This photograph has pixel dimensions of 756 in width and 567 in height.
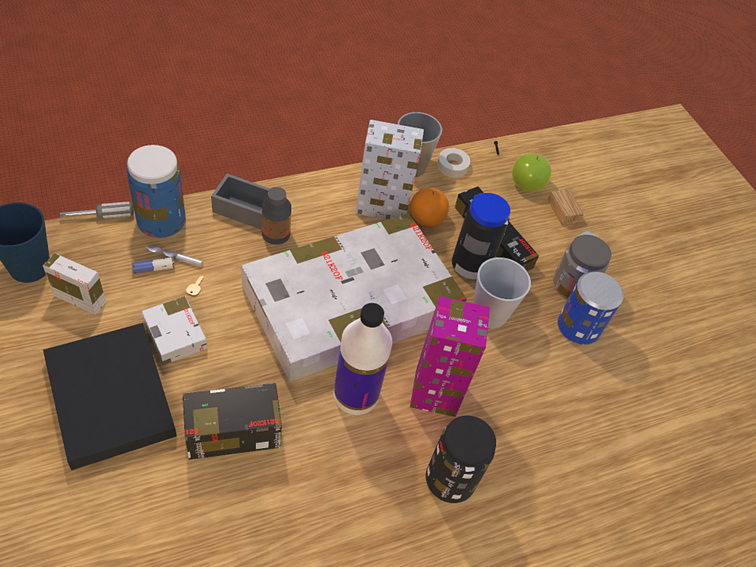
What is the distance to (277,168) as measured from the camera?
242.4cm

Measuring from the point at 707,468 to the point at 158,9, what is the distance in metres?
2.480

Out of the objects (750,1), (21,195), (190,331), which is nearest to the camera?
(190,331)

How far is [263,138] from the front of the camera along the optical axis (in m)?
2.497

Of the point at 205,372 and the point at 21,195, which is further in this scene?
the point at 21,195

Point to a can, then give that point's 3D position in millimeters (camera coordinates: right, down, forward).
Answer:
(590, 308), at (328, 38, 1188)

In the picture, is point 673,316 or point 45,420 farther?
point 673,316

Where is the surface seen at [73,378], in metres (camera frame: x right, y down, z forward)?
(-0.432, 0.135, 1.092)

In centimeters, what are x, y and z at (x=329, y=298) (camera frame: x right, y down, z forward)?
(-7.5, 2.4, 119.3)

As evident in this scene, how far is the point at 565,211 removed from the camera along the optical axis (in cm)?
141.0

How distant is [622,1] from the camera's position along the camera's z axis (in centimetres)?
324.4

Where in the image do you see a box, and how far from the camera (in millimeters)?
(75,283), 1141 millimeters

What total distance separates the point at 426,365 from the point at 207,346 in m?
0.351

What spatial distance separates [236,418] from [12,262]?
0.435 metres

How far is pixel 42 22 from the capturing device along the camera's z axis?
2710 millimetres

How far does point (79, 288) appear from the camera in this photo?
1.146m

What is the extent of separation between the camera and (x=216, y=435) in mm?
1027

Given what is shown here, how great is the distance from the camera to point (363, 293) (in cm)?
120.7

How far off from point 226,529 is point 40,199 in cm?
155.3
